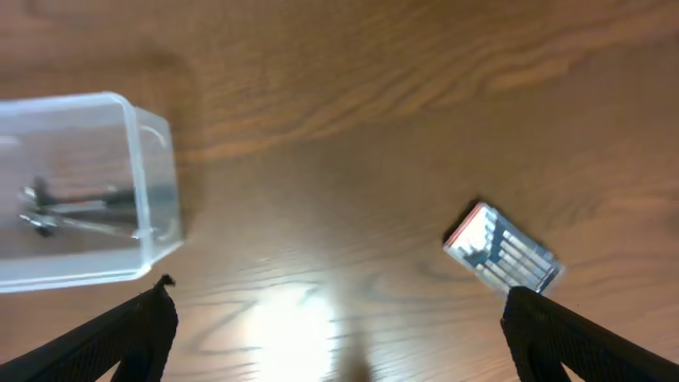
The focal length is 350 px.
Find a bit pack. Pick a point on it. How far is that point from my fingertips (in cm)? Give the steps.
Where the fingertips would meet: pixel (335, 316), depth: about 9.5 cm
Bit pack: pixel (501, 252), depth: about 41.7 cm
Ahead = object depth - fingertip depth = 41.7 - 9.5 = 32.2 cm
Right of the fingertips: about 20.1 cm
Down from the fingertips: about 4.1 cm
Straight-line distance = sqrt(ahead^2 + right^2 + down^2) = sqrt(32.2^2 + 20.1^2 + 4.1^2) = 38.2 cm
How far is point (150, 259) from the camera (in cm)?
34.7
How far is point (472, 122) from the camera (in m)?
0.41
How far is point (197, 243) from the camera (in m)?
0.44
